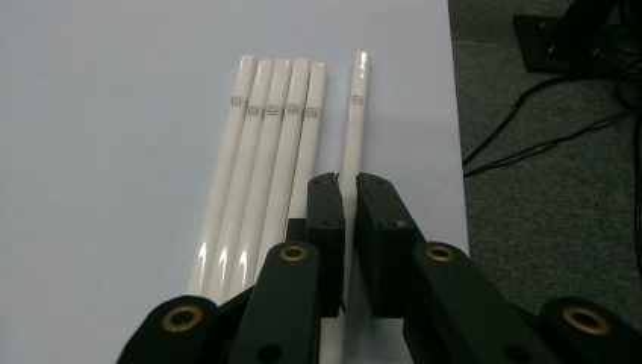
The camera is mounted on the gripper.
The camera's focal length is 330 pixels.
Q: I'm wondering how far the single chopstick at pixel (359, 114) is from the spot at pixel (420, 255).
A: 117mm
B: 80mm
A: B: 80mm
Q: What depth does the camera see the single chopstick at pixel (359, 114) at?
A: 41mm
B: 136mm
C: 75mm
A: B: 136mm
Q: What's the camera's distance to the spot at pixel (483, 82)?
A: 2350mm
B: 1089mm
A: B: 1089mm
Q: For the spot at pixel (93, 112) and the spot at pixel (420, 255), whose distance to the camera is larger?
A: the spot at pixel (93, 112)
B: the spot at pixel (420, 255)
A: A: the spot at pixel (93, 112)
Q: Please verify whether the lens is less than 200mm from the spot at pixel (315, 135).
A: No
B: Yes
A: B: Yes
Q: what is distance of the spot at pixel (636, 276) to the camera
A: 1407mm
B: 413mm
C: 224mm
D: 762mm
A: D: 762mm
